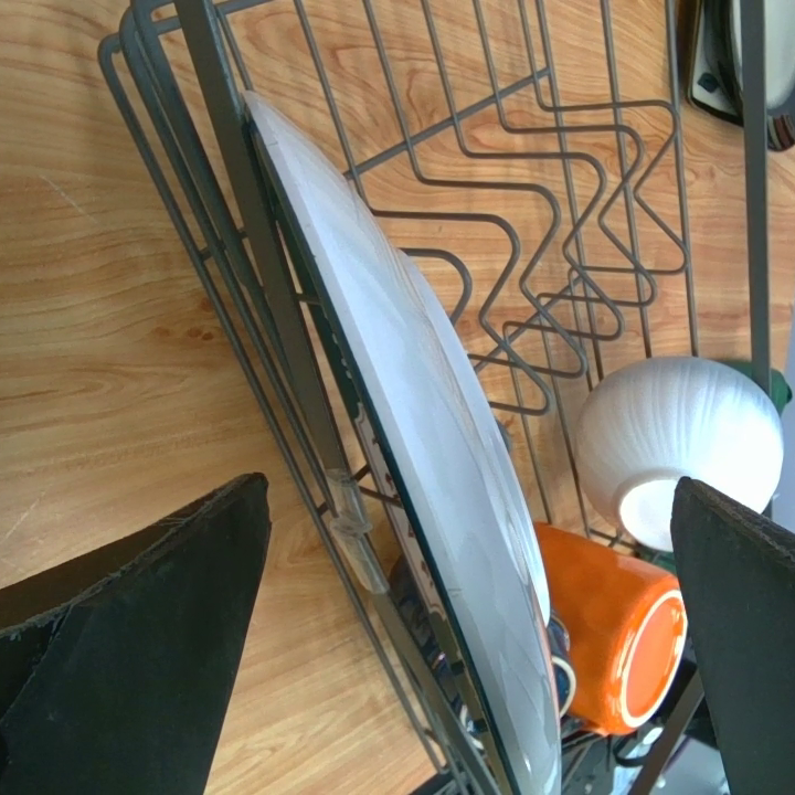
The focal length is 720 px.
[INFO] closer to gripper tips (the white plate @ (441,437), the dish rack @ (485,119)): the white plate
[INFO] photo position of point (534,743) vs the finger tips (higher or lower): lower
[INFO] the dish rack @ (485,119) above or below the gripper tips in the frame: above
